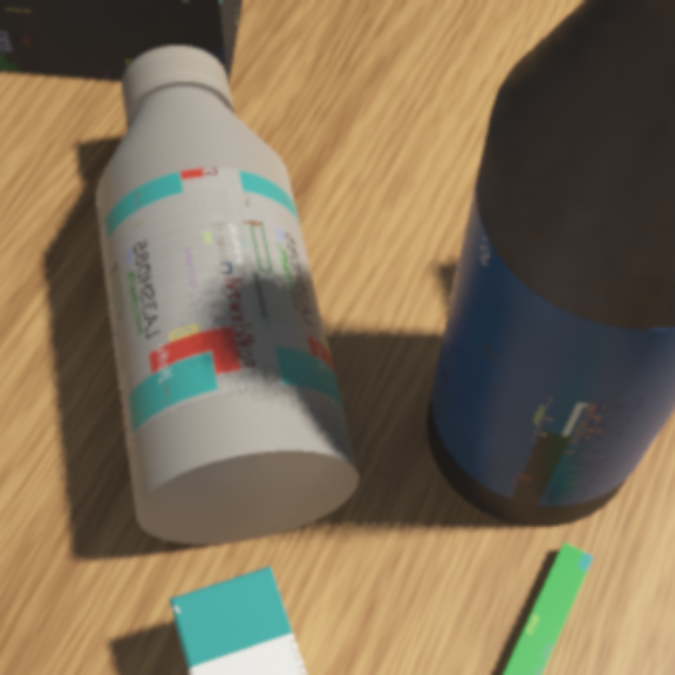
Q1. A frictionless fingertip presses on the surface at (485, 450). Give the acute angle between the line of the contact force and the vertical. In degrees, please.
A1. 90°

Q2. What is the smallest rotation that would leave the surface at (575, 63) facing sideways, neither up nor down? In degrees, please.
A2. 25°

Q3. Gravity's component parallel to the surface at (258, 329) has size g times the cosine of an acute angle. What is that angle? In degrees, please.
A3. 71°

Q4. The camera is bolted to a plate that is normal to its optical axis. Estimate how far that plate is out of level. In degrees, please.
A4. 31°

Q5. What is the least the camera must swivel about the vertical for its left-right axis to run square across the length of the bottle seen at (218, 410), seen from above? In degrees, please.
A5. 14°

